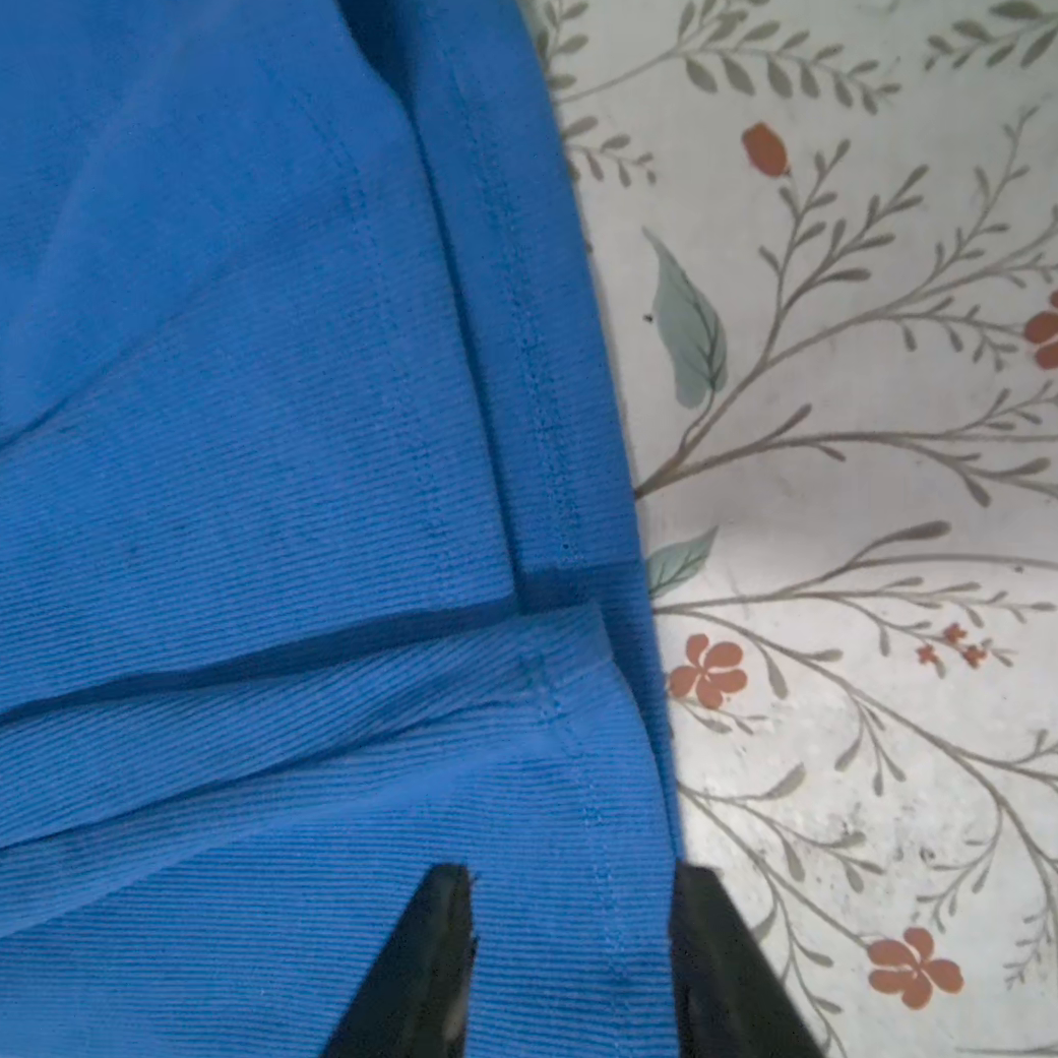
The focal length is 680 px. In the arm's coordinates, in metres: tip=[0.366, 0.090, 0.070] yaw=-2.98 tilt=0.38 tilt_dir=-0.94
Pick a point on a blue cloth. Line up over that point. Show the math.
Blue cloth: pixel (127, 616)
Where the gripper would land: (605, 744)
Gap right in the picture ≈ -0.108 m
Gap up in the picture ≈ 0.022 m
Picture right, in the arm's axes = (cos(yaw), sin(yaw)) = (cos(-2.98), sin(-2.98)) = (-0.987, -0.161)
Picture up, in the arm's axes = (-sin(yaw), cos(yaw)) = (0.161, -0.987)
Move = gap right × picture right + gap up × picture up = -0.108 × (-0.987, -0.161) + 0.022 × (0.161, -0.987) = (0.110, -0.004) m
Goal = tip + move = (0.366, 0.090) + (0.110, -0.004) = (0.476, 0.086) m
Distance to move = √(0.110² + (-0.004)²) = 0.110 m
Already lined up (within 0.02 m)? 0.110 ≥ 0.02, so no
